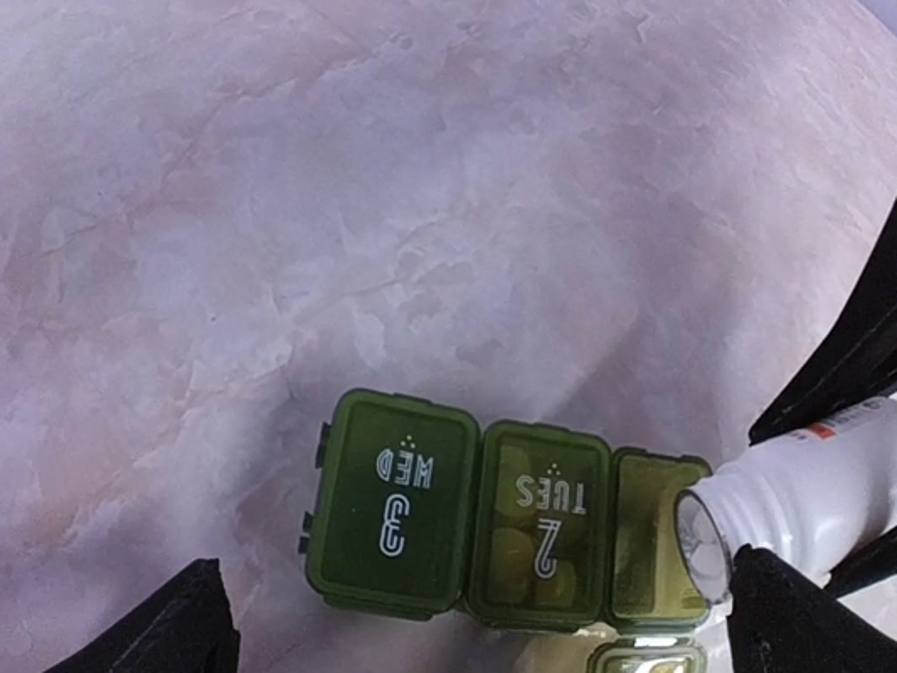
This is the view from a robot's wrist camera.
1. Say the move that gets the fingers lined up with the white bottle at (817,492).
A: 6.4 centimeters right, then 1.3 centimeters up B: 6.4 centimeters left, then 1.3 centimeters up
A
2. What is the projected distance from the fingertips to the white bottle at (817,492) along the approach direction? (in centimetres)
0.7 centimeters
